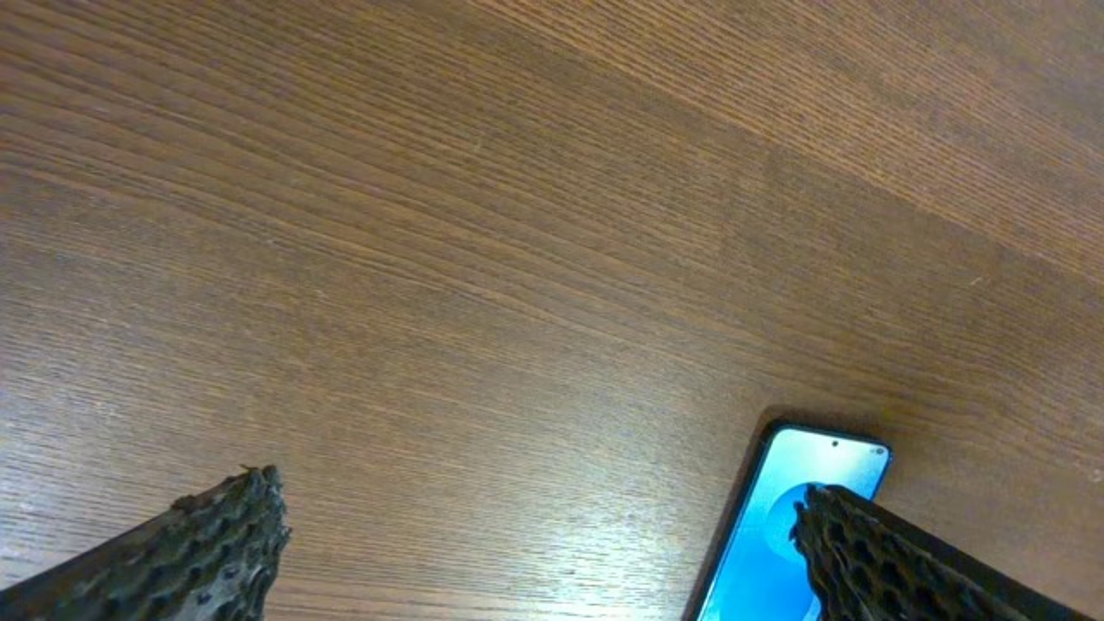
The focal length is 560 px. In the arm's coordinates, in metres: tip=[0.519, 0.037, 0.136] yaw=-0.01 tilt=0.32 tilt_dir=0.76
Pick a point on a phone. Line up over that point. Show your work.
Phone: at (756, 589)
Going straight down, the gripper lands at: (470, 311)
Error right in the image ~ 0.150 m
Error up in the image ~ -0.160 m
Image right, in the arm's axes = (cos(yaw), sin(yaw)) = (cos(-0.01), sin(-0.01)) = (1.000, -0.010)
Image up, in the arm's axes = (-sin(yaw), cos(yaw)) = (0.010, 1.000)
Move = error right * image right + error up * image up = 0.150 * (1.000, -0.010) + (-0.160) * (0.010, 1.000) = (0.148, -0.162) m
New position = tip + move = (0.519, 0.037) + (0.148, -0.162) = (0.667, -0.125) m
Distance to move = sqrt(0.148**2 + (-0.162)**2) = 0.219 m
Lined up before moving (within 0.02 m)? 0.219 >= 0.02, so no
